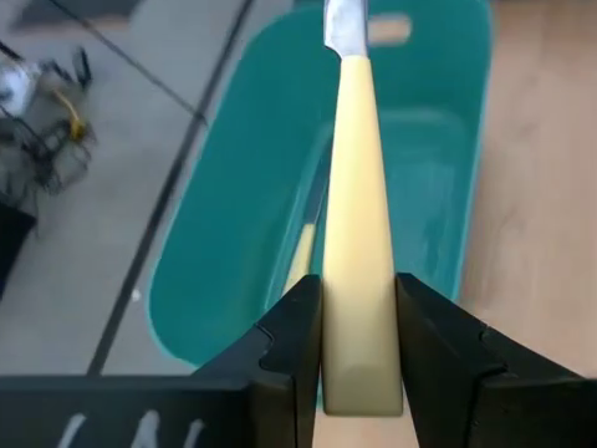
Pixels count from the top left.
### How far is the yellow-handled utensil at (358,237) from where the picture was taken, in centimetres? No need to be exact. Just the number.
12

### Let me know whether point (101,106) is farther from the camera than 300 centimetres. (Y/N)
N

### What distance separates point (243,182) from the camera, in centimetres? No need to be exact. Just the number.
34

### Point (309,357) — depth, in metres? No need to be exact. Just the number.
0.07

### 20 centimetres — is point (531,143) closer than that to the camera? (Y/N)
N

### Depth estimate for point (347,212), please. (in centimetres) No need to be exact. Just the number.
12

